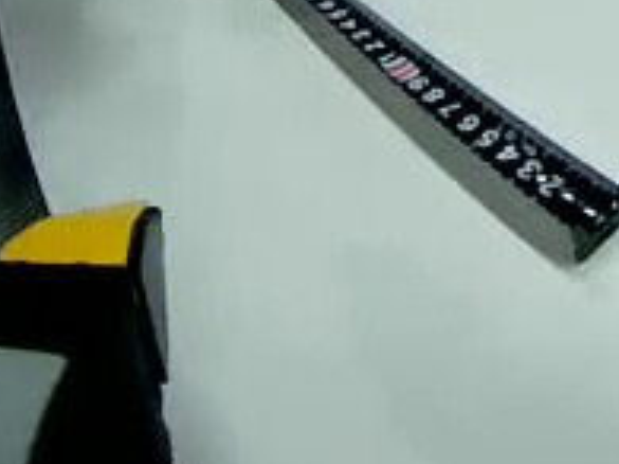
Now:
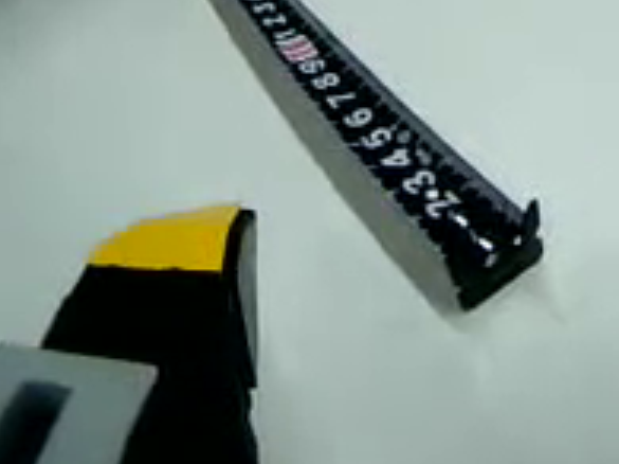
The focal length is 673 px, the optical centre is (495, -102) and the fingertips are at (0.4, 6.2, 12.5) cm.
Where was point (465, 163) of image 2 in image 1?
[564, 151]
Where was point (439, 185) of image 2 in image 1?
[546, 171]
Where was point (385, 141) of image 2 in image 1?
[495, 140]
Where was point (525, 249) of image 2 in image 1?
out of view
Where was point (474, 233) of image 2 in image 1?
[580, 205]
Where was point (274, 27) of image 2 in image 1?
[376, 51]
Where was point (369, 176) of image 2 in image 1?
[490, 171]
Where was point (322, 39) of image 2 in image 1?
[420, 58]
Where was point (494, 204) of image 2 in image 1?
[592, 181]
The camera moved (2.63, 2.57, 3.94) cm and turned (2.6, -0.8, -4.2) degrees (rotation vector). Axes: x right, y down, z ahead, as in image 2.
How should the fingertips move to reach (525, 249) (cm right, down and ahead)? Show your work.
Same point in image 1: out of view, so can't triangulate
Depth ~ 13.8 cm
Right of the camera ~ 0.7 cm
Down from the camera ~ 8.0 cm
From the fingertips = (right, down, depth) - fingertips = (0.7, 8.0, 13.8) - (0.4, 6.2, 12.5) = (0.3, 1.8, 1.3) cm
Between the fingers? maybe
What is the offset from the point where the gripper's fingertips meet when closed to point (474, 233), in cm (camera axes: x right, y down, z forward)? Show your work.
Same point in image 1: (580, 205)
Lens distortion: too large to triangulate
Depth ~ 13.9 cm
Right of the camera ~ -0.5 cm
Down from the camera ~ 7.6 cm
From the fingertips = (right, down, depth) - fingertips = (-0.5, 7.6, 13.9) - (0.4, 6.2, 12.5) = (-0.9, 1.4, 1.4) cm
Between the fingers? maybe
